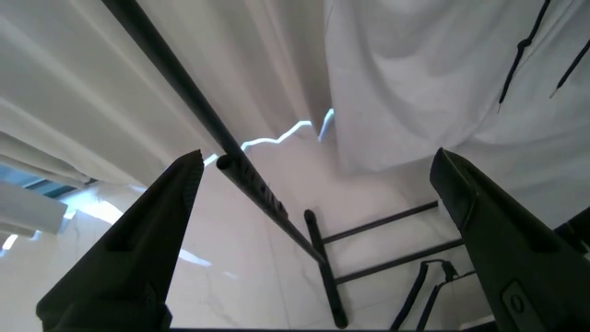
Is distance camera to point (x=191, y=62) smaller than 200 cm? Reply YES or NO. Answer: YES.
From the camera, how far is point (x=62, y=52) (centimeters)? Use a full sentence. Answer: The distance from the camera to point (x=62, y=52) is 81.4 cm.
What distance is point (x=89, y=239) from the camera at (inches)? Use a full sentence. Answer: The range from the camera to point (x=89, y=239) is 51.8 in.
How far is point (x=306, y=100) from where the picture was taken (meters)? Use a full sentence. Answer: In camera coordinates, point (x=306, y=100) has a depth of 1.122 m.
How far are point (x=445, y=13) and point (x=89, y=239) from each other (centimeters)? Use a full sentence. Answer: The real-world distance between point (x=445, y=13) and point (x=89, y=239) is approximately 153.3 cm.
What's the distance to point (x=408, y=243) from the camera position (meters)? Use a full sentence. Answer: Seen from the camera, point (x=408, y=243) lies at a depth of 1.002 m.
